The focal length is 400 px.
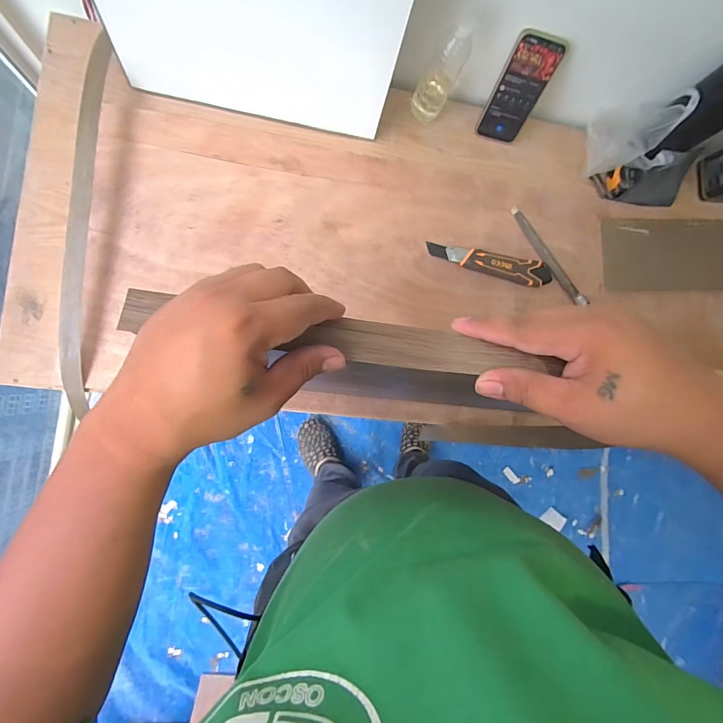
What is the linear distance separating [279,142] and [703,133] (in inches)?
27.98

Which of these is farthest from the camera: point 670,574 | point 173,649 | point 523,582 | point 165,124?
point 670,574

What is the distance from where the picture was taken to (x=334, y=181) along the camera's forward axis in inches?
26.83

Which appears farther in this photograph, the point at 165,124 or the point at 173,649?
the point at 173,649

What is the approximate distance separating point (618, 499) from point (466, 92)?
1355mm

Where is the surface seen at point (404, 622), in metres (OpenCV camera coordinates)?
(0.023, 0.139, 0.212)

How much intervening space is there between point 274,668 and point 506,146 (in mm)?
845

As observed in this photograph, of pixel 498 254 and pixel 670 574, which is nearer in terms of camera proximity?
pixel 498 254

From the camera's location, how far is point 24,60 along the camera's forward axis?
2.512ft

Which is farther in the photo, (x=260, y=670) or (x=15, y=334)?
(x=15, y=334)

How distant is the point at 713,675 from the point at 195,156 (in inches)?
85.55

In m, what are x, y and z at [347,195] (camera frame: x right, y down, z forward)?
(-0.024, -0.285, 0.682)

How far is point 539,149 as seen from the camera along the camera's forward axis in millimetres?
770

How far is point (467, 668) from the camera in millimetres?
183

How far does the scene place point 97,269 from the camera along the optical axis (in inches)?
24.02

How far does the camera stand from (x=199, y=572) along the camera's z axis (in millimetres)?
1171

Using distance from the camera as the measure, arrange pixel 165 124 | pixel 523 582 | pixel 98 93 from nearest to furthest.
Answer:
pixel 523 582 < pixel 98 93 < pixel 165 124

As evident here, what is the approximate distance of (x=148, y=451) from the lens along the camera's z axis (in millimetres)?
203

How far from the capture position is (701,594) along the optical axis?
55.04 inches

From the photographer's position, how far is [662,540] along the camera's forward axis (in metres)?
1.32

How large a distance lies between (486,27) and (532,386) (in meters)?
0.70

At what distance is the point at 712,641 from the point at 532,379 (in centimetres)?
185.4

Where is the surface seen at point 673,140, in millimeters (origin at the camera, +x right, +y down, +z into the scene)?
(549, -388, 699)
